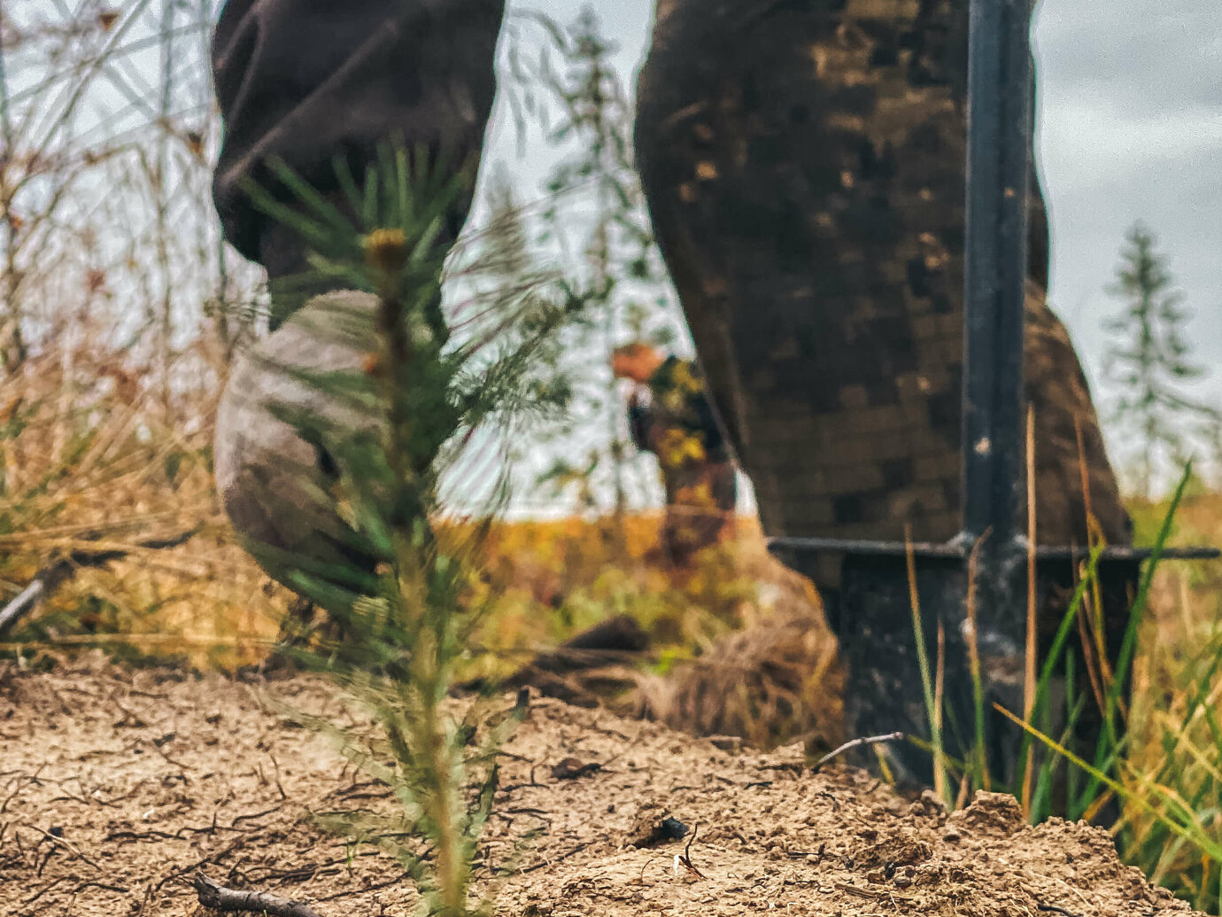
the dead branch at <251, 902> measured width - 0.3 in
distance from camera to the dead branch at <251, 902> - 26.5 in
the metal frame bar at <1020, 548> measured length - 7.2 in
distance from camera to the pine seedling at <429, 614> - 16.6 in
